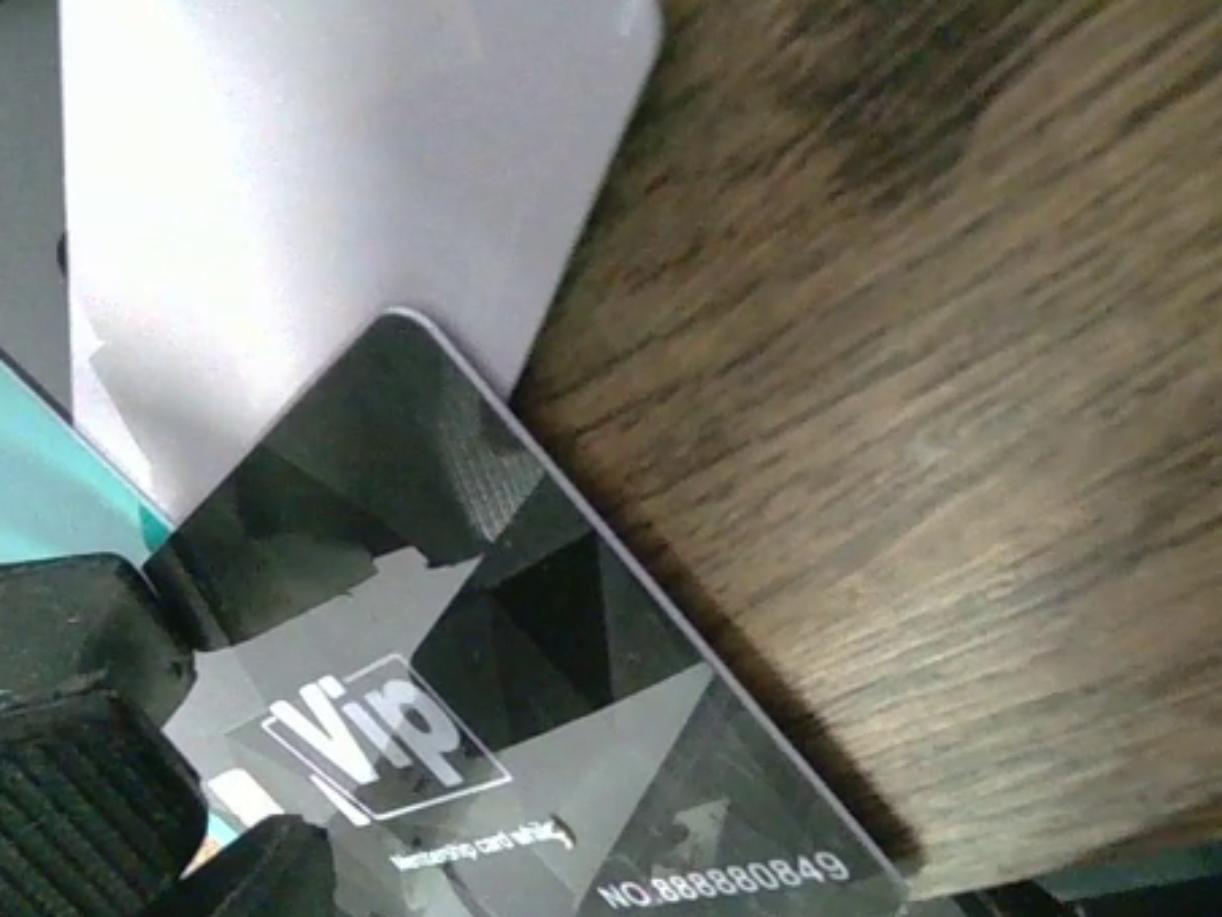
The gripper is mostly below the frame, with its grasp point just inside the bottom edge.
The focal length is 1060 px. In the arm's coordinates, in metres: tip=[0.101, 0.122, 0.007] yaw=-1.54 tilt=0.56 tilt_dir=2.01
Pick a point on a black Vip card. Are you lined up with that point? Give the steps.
Black Vip card: pixel (450, 677)
Where the gripper would land: (609, 881)
Offset right in the picture ~ -0.013 m
Offset up in the picture ~ 0.022 m
Picture right, in the arm's axes = (cos(yaw), sin(yaw)) = (cos(-1.54), sin(-1.54)) = (0.031, -1.000)
Picture up, in the arm's axes = (-sin(yaw), cos(yaw)) = (1.000, 0.031)
Move = offset right * picture right + offset up * picture up = -0.013 * (0.031, -1.000) + 0.022 * (1.000, 0.031) = (0.022, 0.014) m
Goal = tip + move = (0.101, 0.122) + (0.022, 0.014) = (0.123, 0.136) m
Distance to move = sqrt(0.022**2 + 0.014**2) = 0.026 m
Lined up (within 0.02 m)? 0.026 >= 0.02, so no
